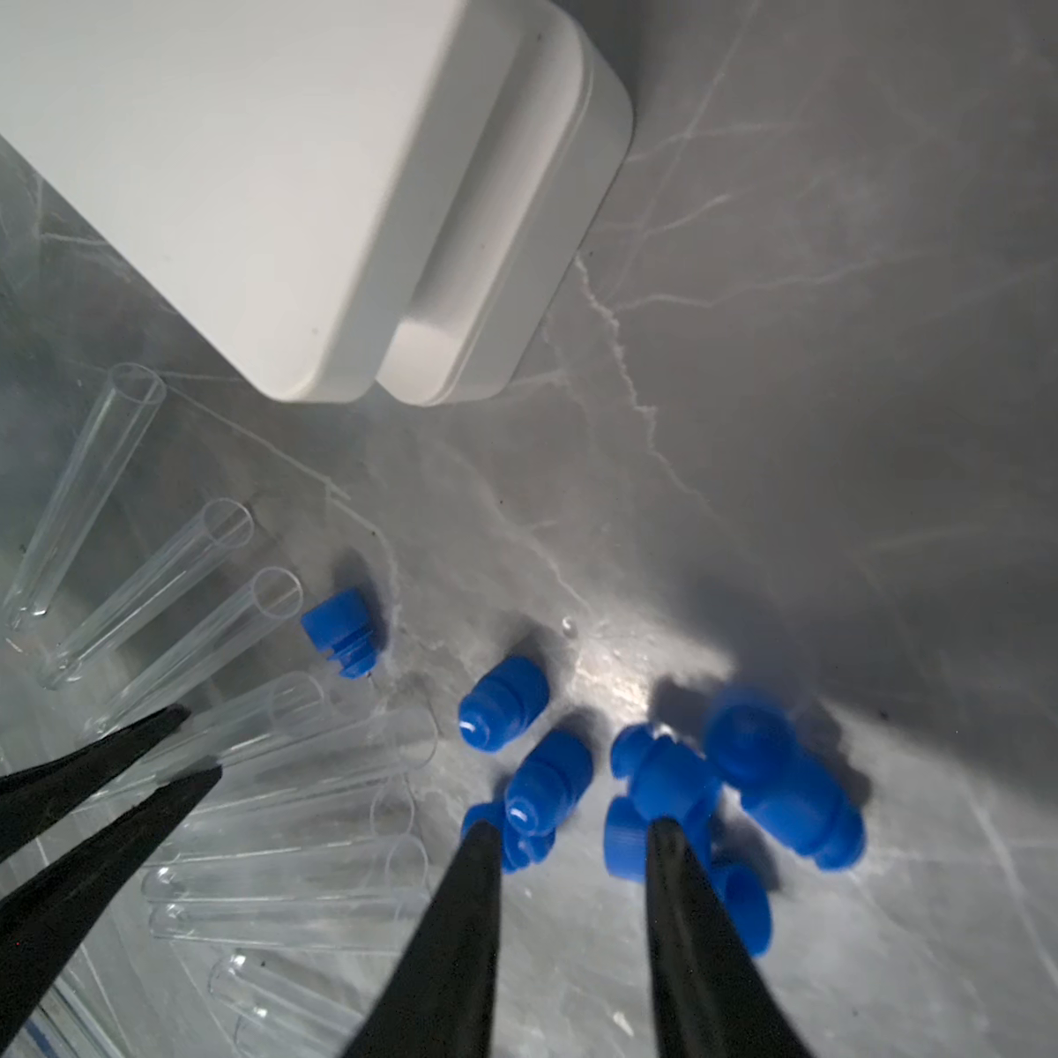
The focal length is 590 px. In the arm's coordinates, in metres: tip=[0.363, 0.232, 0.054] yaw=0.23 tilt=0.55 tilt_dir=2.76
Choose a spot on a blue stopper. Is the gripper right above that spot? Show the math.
Blue stopper: pixel (507, 699)
Where the gripper would land: (633, 747)
Offset right in the image ≈ -0.027 m
Offset up in the image ≈ 0.007 m
Image right, in the arm's axes = (cos(yaw), sin(yaw)) = (cos(0.23), sin(0.23)) = (0.974, 0.228)
Image up, in the arm's axes = (-sin(yaw), cos(yaw)) = (-0.228, 0.974)
Move = offset right · image right + offset up · image up = -0.027 · (0.974, 0.228) + 0.007 · (-0.228, 0.974) = (-0.028, 0.001) m
New position = tip + move = (0.363, 0.232) + (-0.028, 0.001) = (0.335, 0.233) m
Distance to move = √((-0.028)² + 0.001²) = 0.028 m
Lined up (within 0.02 m)? 0.028 ≥ 0.02, so no
